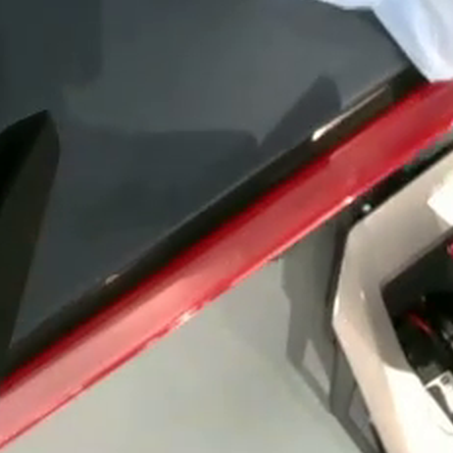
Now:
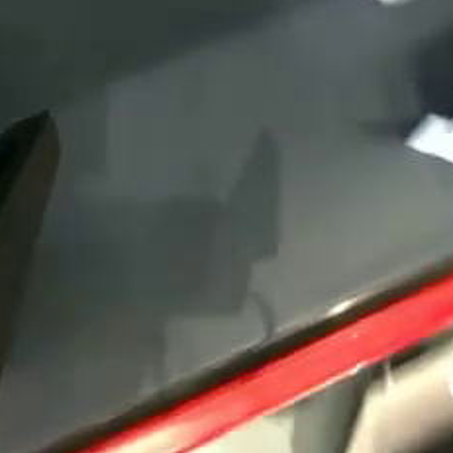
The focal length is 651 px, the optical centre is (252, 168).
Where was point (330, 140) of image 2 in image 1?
out of view
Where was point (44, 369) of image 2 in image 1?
out of view
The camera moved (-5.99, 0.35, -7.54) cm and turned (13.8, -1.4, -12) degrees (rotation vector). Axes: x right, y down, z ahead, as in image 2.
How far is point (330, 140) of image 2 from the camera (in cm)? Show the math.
Match in image 1: out of view, so can't triangulate
Estimated depth: about 31.5 cm
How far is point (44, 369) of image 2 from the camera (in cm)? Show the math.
Match in image 1: out of view, so can't triangulate
Estimated depth: about 28.7 cm
